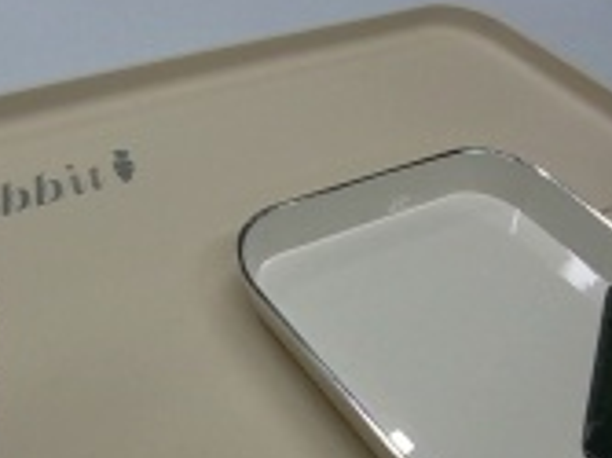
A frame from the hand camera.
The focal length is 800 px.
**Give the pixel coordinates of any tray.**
[56, 331]

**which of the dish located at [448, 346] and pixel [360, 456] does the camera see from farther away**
the dish located at [448, 346]

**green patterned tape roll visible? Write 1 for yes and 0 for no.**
0

